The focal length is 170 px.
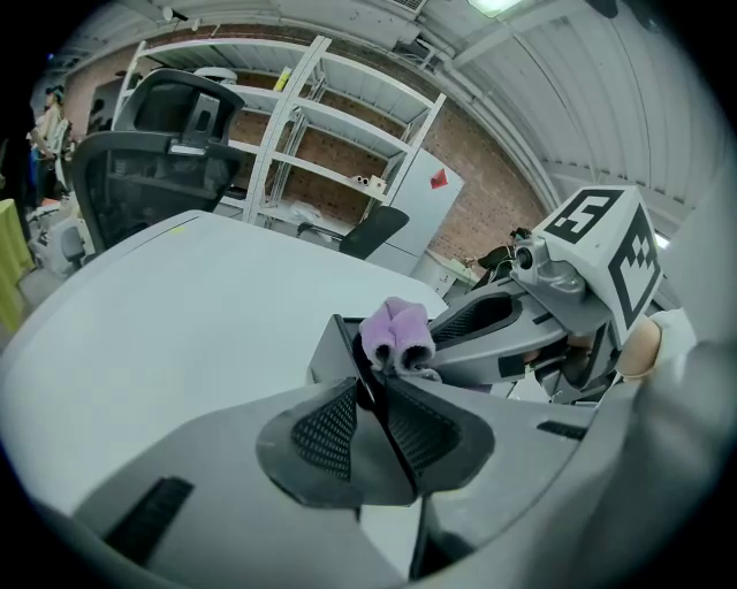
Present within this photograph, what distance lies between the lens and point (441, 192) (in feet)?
4.416

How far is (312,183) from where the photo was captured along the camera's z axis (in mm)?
1635

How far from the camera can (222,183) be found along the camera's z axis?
0.424 meters

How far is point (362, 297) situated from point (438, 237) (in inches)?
88.38

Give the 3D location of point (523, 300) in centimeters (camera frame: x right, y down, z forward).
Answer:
(11.6, 0.7, 10.7)

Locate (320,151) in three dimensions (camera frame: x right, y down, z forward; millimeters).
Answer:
(-505, -1445, 1459)

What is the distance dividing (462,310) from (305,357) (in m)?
0.179

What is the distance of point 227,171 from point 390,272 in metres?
0.645

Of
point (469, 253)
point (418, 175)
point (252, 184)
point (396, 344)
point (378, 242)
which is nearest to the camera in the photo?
point (396, 344)

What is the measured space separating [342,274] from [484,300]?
324 millimetres

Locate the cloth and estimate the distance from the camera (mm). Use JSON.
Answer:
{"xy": [397, 335], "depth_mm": 101}

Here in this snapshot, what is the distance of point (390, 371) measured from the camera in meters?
0.101

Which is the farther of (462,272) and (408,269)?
(462,272)

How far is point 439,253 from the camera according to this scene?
2399mm

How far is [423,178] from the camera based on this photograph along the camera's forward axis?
1254 mm

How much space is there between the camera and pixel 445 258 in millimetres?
2389

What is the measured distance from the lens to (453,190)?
1.345m

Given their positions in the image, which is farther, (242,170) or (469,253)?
(469,253)
